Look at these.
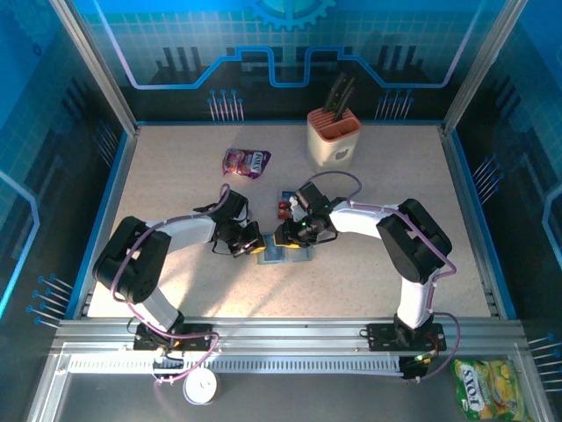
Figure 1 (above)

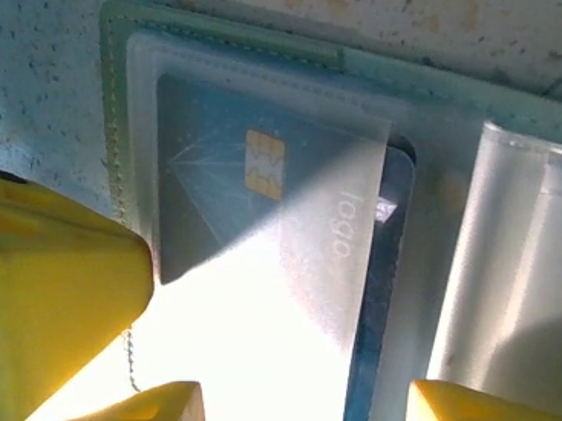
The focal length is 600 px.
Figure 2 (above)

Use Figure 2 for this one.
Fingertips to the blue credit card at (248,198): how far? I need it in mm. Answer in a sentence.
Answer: Distance is 41 mm.
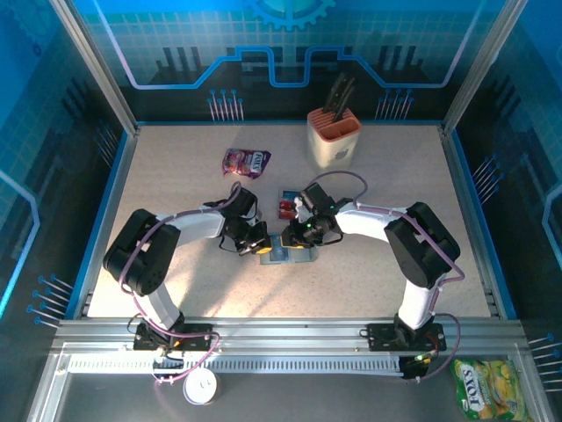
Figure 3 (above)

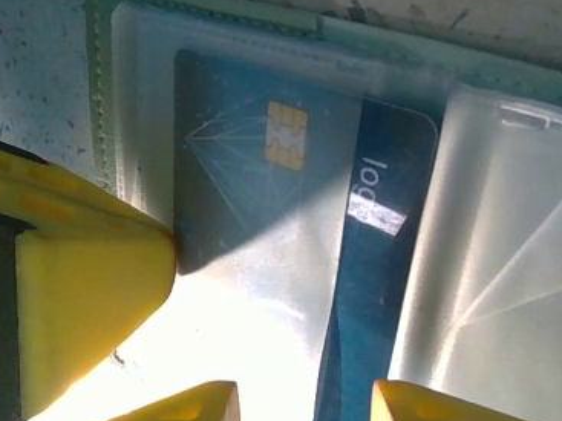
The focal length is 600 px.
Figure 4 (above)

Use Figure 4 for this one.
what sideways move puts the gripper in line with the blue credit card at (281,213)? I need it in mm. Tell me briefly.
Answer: Maybe 4 mm to the left.
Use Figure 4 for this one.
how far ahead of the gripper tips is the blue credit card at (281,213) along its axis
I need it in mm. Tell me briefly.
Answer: Around 32 mm forward.
